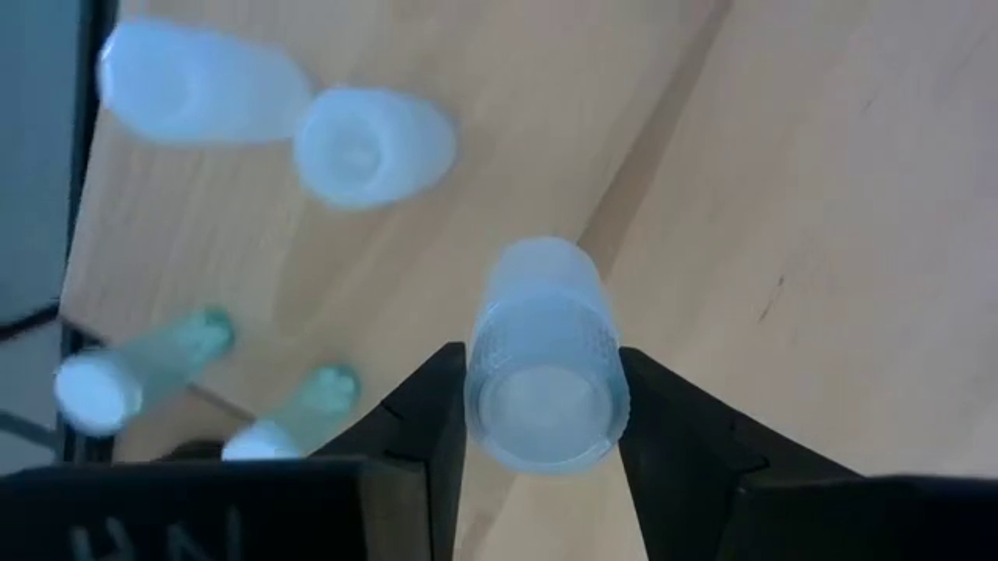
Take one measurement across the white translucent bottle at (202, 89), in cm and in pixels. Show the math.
Physical size ~ 3.6 cm
Edges: (191, 144), (215, 31)
Apparent size = sqrt((215 - 191)**2 + (144 - 31)**2) = 116 px
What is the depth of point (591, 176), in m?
0.183
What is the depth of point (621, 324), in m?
0.246
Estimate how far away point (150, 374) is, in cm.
18.1
